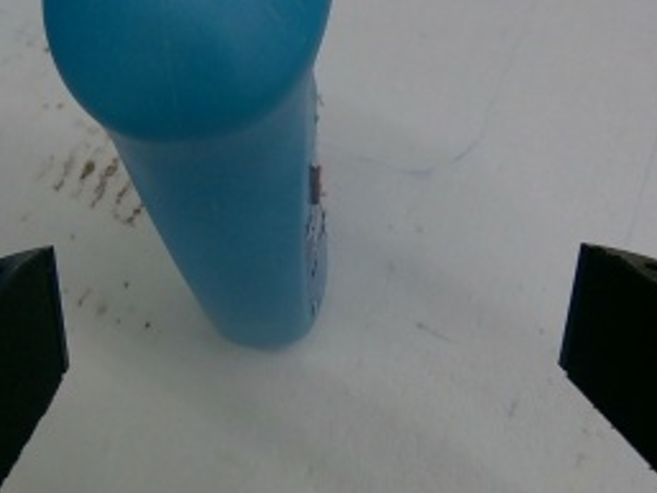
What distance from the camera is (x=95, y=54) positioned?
81 mm

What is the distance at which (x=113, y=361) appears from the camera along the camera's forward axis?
8.77 inches

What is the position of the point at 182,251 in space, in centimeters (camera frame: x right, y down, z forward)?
(-3.6, 0.1, 13.4)

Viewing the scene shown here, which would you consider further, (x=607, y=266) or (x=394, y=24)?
(x=394, y=24)

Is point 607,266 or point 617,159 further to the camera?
point 617,159

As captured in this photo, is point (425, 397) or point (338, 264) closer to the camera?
point (425, 397)

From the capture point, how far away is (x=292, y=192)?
120mm

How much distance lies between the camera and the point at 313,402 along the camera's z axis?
0.722ft

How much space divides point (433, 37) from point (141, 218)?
0.174m

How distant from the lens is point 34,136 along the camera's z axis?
26.5 centimetres

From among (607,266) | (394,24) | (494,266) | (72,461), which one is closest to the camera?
(607,266)

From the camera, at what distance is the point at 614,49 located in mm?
291

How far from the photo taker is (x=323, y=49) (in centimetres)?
28.9

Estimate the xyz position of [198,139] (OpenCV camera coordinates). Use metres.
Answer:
(-0.021, -0.018, 0.088)

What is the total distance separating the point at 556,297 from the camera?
0.791 ft

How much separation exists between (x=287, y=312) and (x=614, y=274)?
0.113 m

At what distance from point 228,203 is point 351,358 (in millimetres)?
132

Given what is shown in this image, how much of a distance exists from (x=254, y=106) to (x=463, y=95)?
213mm

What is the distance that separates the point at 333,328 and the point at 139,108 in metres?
0.161

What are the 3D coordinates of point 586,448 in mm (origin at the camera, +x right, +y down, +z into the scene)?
(93, 74, 219)

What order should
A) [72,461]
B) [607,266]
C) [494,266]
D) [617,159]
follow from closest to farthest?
[607,266] < [72,461] < [494,266] < [617,159]

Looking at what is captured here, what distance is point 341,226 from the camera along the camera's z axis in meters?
0.250

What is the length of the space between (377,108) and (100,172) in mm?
138
